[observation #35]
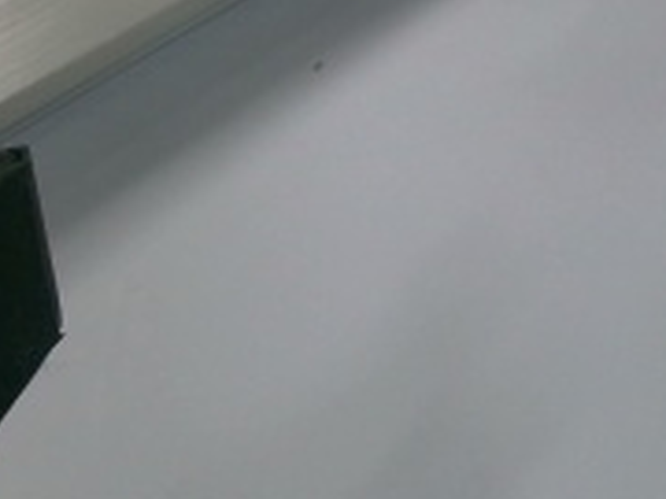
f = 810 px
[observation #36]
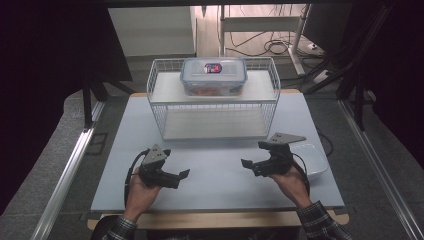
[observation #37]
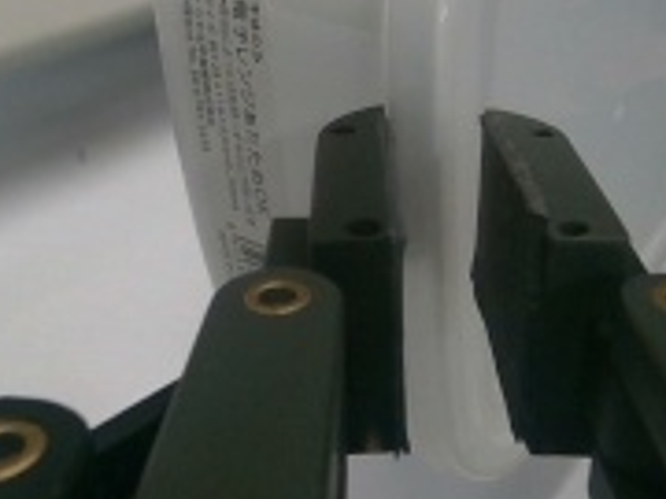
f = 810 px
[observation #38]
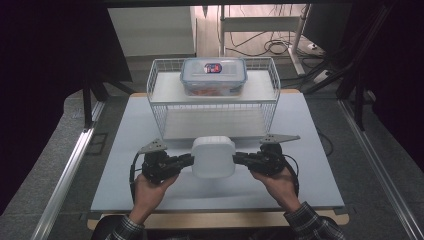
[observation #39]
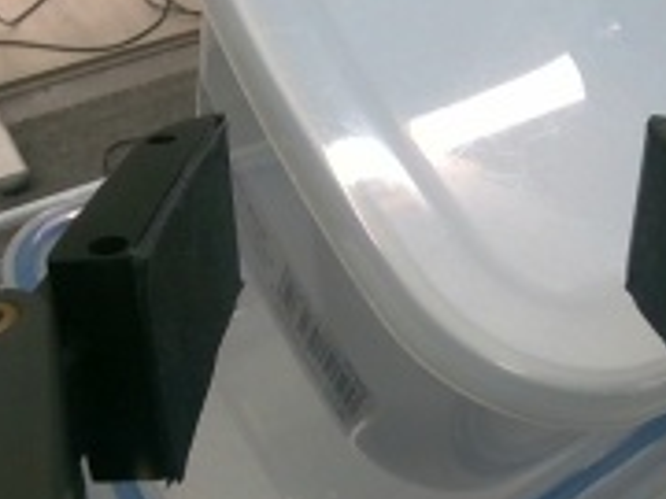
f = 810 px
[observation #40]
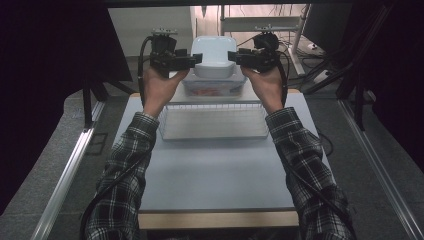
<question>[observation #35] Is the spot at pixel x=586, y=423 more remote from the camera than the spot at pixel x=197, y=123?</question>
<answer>no</answer>
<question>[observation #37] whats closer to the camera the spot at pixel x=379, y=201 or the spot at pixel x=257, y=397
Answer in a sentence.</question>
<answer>From the camera's viewpoint, the closer of the spot at pixel x=379, y=201 and the spot at pixel x=257, y=397 is the spot at pixel x=257, y=397.</answer>
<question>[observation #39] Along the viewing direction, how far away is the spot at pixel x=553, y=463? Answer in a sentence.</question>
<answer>The camera sees the spot at pixel x=553, y=463 at a depth of 16.0 cm.</answer>
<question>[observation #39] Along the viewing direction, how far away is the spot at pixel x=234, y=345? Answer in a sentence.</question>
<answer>From the lens, the spot at pixel x=234, y=345 is about 17.1 cm away.</answer>
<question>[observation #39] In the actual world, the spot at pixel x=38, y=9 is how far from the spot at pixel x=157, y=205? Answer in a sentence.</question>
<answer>A string stretched from the spot at pixel x=38, y=9 to the spot at pixel x=157, y=205 would measure 199.9 cm.</answer>
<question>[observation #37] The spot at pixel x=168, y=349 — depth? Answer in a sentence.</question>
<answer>The distance between the camera and the spot at pixel x=168, y=349 comes out to 24.1 cm.</answer>
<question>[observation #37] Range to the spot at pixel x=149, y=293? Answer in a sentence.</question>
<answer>The z-distance from the camera to the spot at pixel x=149, y=293 is 24.9 cm.</answer>
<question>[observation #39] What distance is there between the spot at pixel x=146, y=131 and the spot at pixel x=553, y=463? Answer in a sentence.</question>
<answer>The actual distance between the spot at pixel x=146, y=131 and the spot at pixel x=553, y=463 is close to 157.8 cm.</answer>
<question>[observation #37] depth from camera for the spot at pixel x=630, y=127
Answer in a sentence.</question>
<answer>From the lens, the spot at pixel x=630, y=127 is about 19.2 cm away.</answer>
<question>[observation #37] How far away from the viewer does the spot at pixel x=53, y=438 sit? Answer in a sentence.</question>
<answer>The depth of the spot at pixel x=53, y=438 is 6.3 cm.</answer>
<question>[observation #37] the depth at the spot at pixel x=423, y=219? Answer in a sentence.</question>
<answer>In camera coordinates, the spot at pixel x=423, y=219 has a depth of 12.2 cm.</answer>
